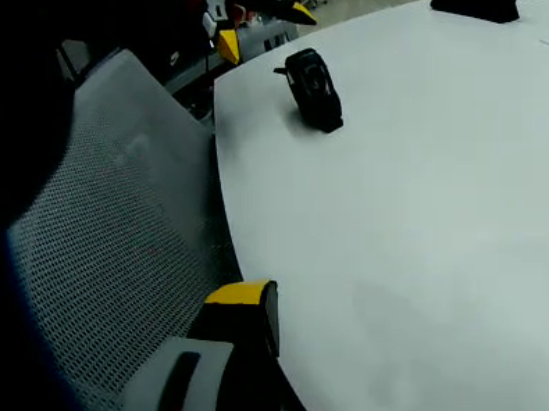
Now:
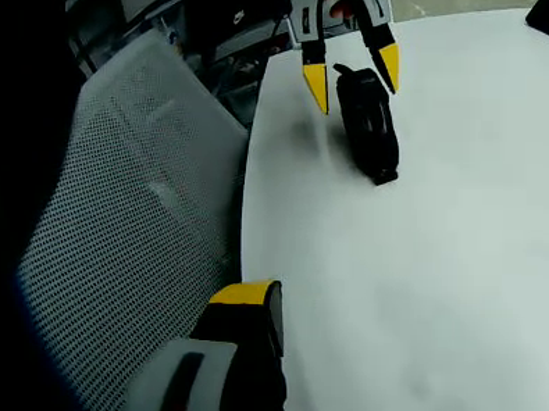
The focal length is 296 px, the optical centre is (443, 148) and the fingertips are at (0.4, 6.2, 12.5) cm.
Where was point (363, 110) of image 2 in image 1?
[310, 73]
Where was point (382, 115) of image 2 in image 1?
[325, 77]
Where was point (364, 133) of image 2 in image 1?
[313, 94]
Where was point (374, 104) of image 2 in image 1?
[317, 69]
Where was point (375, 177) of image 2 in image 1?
[324, 127]
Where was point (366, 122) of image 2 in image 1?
[313, 83]
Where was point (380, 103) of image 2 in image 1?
[321, 68]
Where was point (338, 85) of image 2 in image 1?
[288, 65]
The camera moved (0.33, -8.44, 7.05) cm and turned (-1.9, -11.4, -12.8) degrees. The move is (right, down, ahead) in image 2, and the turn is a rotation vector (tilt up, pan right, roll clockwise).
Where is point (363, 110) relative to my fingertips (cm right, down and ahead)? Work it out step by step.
Same point in image 1: (310, 73)
Lens distortion: too large to triangulate
Depth ≈ 25.5 cm
Right of the camera ≈ -7.1 cm
Down from the camera ≈ -3.4 cm
From the fingertips = (right, down, depth) − fingertips = (-7.1, -3.4, 25.5) − (0.4, 6.2, 12.5) = (-7.5, -9.6, 13.0) cm
If I closed now, would that point be between the fingertips? no
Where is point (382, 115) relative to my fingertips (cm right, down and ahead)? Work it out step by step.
Same point in image 1: (325, 77)
Lens distortion: too large to triangulate
Depth ≈ 26.3 cm
Right of the camera = (x − centre x) × depth / focal length = (382 − 443) × 26.3 / 296 = -5.4 cm
Down from the camera = (y − centre y) × depth / focal length = (115 − 148) × 26.3 / 296 = -2.9 cm
From the fingertips = (right, down, depth) − fingertips = (-5.4, -2.9, 26.3) − (0.4, 6.2, 12.5) = (-5.8, -9.1, 13.8) cm
If I closed now, would that point be between the fingertips? no
